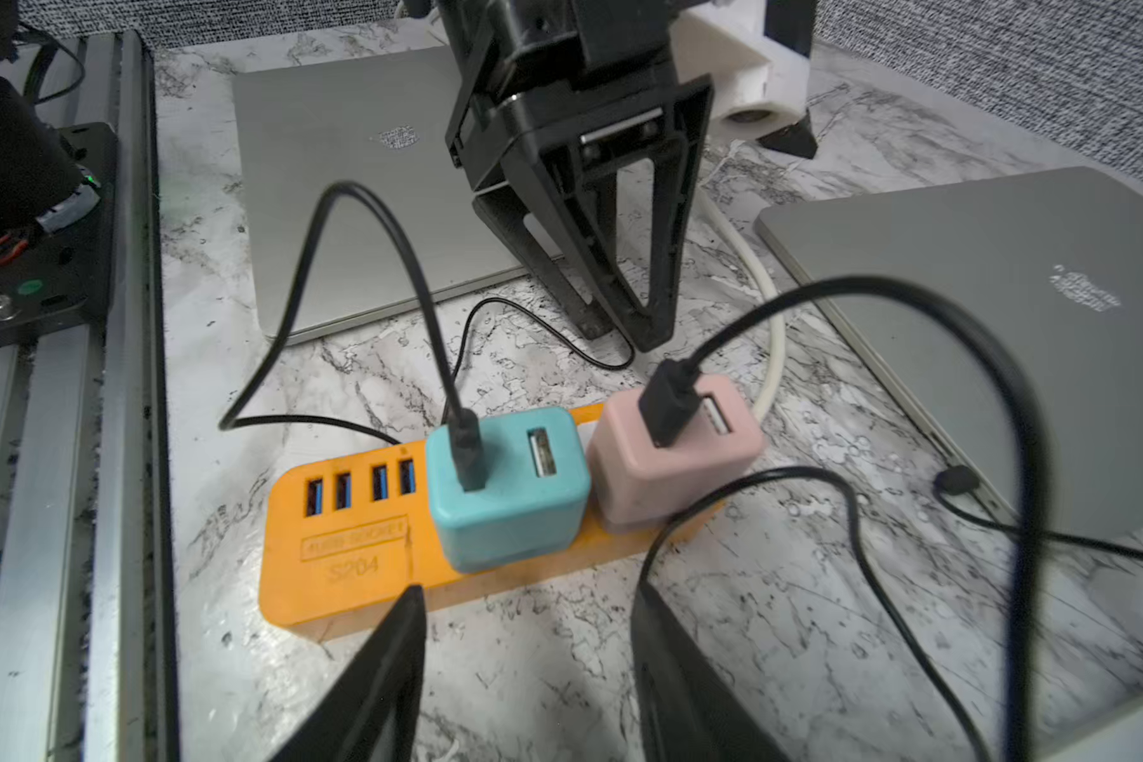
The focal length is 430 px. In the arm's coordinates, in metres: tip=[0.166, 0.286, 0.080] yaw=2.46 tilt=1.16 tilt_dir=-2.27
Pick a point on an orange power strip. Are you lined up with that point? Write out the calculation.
Orange power strip: at (353, 543)
Spot straight below the gripper: (525, 662)
Offset right in the image ≈ -0.057 m
Offset up in the image ≈ 0.026 m
Image right, in the arm's axes = (cos(yaw), sin(yaw)) = (cos(2.46), sin(2.46)) = (-0.777, 0.630)
Image up, in the arm's axes = (-sin(yaw), cos(yaw)) = (-0.630, -0.777)
Move = offset right · image right + offset up · image up = -0.057 · (-0.777, 0.630) + 0.026 · (-0.630, -0.777) = (0.028, -0.056) m
Goal = tip + move = (0.166, 0.286) + (0.028, -0.056) = (0.194, 0.230) m
Length of the move = √(0.028² + (-0.056)²) = 0.063 m
Lined up (within 0.02 m)? 0.063 ≥ 0.02, so no
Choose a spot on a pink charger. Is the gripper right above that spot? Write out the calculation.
Pink charger: at (649, 480)
Spot straight below the gripper: (525, 662)
Offset right in the image ≈ 0.029 m
Offset up in the image ≈ 0.029 m
Image right, in the arm's axes = (cos(yaw), sin(yaw)) = (cos(2.46), sin(2.46)) = (-0.777, 0.630)
Image up, in the arm's axes = (-sin(yaw), cos(yaw)) = (-0.630, -0.777)
Move = offset right · image right + offset up · image up = 0.029 · (-0.777, 0.630) + 0.029 · (-0.630, -0.777) = (-0.041, -0.004) m
Goal = tip + move = (0.166, 0.286) + (-0.041, -0.004) = (0.125, 0.282) m
Length of the move = √((-0.041)² + (-0.004)²) = 0.041 m
Lined up (within 0.02 m)? 0.041 ≥ 0.02, so no
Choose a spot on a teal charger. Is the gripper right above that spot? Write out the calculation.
Teal charger: at (505, 522)
Spot straight below the gripper: (525, 662)
Offset right in the image ≈ -0.007 m
Offset up in the image ≈ 0.019 m
Image right, in the arm's axes = (cos(yaw), sin(yaw)) = (cos(2.46), sin(2.46)) = (-0.777, 0.630)
Image up, in the arm's axes = (-sin(yaw), cos(yaw)) = (-0.630, -0.777)
Move = offset right · image right + offset up · image up = -0.007 · (-0.777, 0.630) + 0.019 · (-0.630, -0.777) = (-0.007, -0.019) m
Goal = tip + move = (0.166, 0.286) + (-0.007, -0.019) = (0.159, 0.267) m
Length of the move = √((-0.007)² + (-0.019)²) = 0.02025 m
Lined up (within 0.02 m)? 0.02025 ≥ 0.02, so no
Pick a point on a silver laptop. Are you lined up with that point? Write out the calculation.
Silver laptop: at (1035, 247)
Spot straight below the gripper: (525, 662)
Offset right in the image ≈ 0.331 m
Offset up in the image ≈ 0.218 m
Image right, in the arm's axes = (cos(yaw), sin(yaw)) = (cos(2.46), sin(2.46)) = (-0.777, 0.630)
Image up, in the arm's axes = (-sin(yaw), cos(yaw)) = (-0.630, -0.777)
Move = offset right · image right + offset up · image up = 0.331 · (-0.777, 0.630) + 0.218 · (-0.630, -0.777) = (-0.395, 0.039) m
Goal = tip + move = (0.166, 0.286) + (-0.395, 0.039) = (-0.229, 0.325) m
Length of the move = √((-0.395)² + 0.039²) = 0.397 m
Lined up (within 0.02 m)? 0.397 ≥ 0.02, so no
